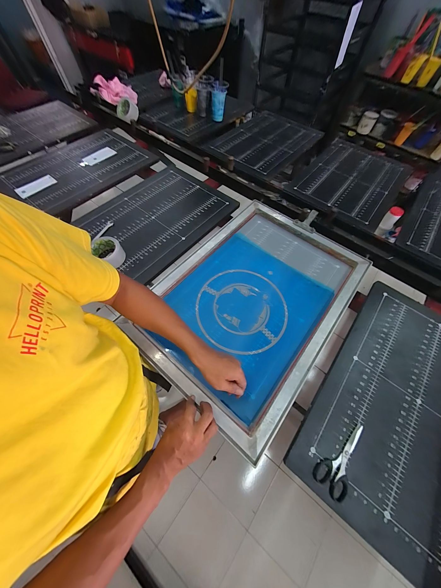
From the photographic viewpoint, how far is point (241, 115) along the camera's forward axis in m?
1.303

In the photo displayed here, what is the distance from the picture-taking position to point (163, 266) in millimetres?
633

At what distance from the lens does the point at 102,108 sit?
1.186 m

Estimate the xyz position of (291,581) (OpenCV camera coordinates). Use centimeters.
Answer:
(33.0, 132.7, 89.2)

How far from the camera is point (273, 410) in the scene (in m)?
0.429

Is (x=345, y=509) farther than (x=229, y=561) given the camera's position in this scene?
No

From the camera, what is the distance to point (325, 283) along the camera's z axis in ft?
2.063

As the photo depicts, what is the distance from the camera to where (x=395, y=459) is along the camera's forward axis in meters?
0.418

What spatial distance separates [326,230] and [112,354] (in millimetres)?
755

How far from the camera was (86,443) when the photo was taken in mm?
227

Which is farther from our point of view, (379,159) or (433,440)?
(379,159)

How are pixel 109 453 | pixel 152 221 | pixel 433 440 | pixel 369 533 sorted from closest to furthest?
pixel 109 453, pixel 369 533, pixel 433 440, pixel 152 221

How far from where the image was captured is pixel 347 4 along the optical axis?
1.163 metres

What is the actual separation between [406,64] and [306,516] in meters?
2.852

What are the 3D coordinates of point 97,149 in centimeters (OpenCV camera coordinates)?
(-63.6, -74.9, 100.2)

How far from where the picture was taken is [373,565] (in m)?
0.917

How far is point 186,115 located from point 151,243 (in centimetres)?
106.6

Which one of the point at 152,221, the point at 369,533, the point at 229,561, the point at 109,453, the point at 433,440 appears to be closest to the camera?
the point at 109,453

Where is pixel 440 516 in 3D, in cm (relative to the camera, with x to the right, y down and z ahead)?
(43.5, 44.0, 38.2)

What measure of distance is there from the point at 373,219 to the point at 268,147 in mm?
647

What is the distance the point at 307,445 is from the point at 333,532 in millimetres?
1091

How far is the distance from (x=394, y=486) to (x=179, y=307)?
62.3 cm

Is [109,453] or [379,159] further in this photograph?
[379,159]
